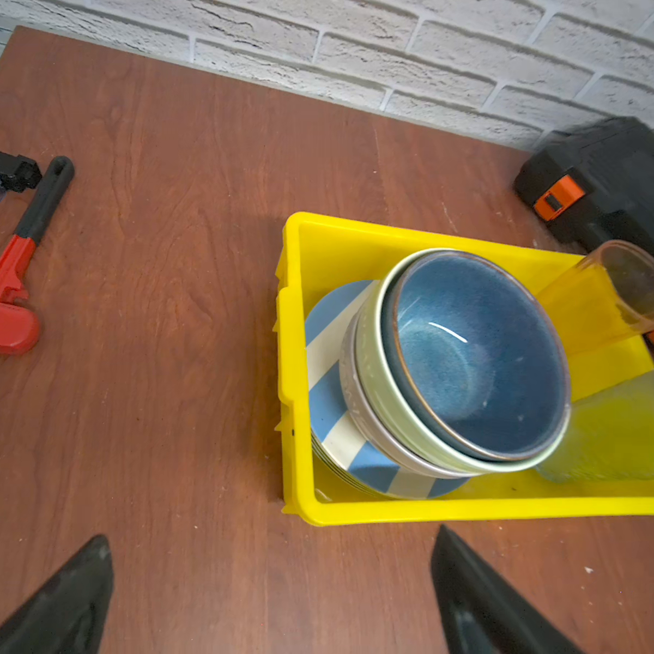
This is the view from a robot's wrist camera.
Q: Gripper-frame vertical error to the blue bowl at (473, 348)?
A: Move 5.7 centimeters down.
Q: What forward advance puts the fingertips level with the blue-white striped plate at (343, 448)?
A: Around 17.1 centimeters to go.
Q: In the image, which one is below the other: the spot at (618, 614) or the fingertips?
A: In the image, the spot at (618, 614) is below the fingertips.
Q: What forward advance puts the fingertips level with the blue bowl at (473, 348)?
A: Around 20.8 centimeters to go.
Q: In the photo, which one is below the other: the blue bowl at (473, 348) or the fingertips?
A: The fingertips appear below the blue bowl at (473, 348) in the photo.
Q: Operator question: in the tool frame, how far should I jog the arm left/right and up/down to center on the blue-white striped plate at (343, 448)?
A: Move 6.0 centimeters right and 12.4 centimeters down.
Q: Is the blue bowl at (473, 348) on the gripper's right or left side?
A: My answer: right.
